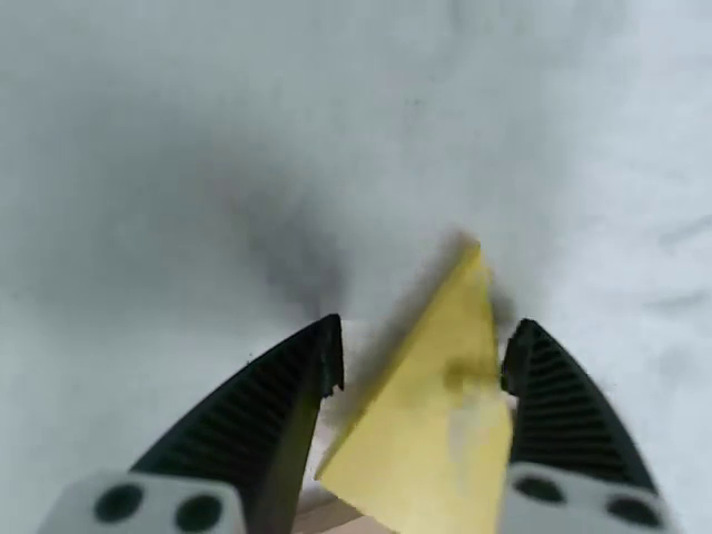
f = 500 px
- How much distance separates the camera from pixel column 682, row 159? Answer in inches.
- about 4 in
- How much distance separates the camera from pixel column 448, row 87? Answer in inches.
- about 4 in
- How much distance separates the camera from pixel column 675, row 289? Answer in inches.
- about 5 in
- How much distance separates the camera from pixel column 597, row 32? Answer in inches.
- about 4 in
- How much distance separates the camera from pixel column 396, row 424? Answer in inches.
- about 5 in
